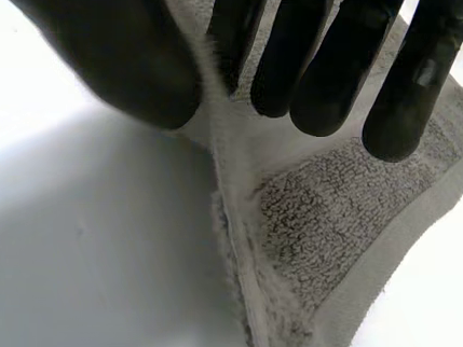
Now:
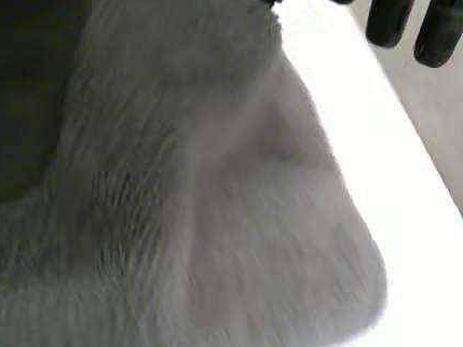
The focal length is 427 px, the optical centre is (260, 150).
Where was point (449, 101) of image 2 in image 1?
out of view
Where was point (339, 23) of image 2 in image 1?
out of view
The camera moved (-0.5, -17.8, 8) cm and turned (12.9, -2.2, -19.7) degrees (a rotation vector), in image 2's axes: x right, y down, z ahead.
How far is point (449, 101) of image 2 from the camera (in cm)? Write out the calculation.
Same point in image 1: out of view, so can't triangulate
Depth ≈ 65.2 cm
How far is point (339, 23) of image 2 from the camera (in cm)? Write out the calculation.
Same point in image 1: out of view, so can't triangulate
Depth ≈ 69.0 cm
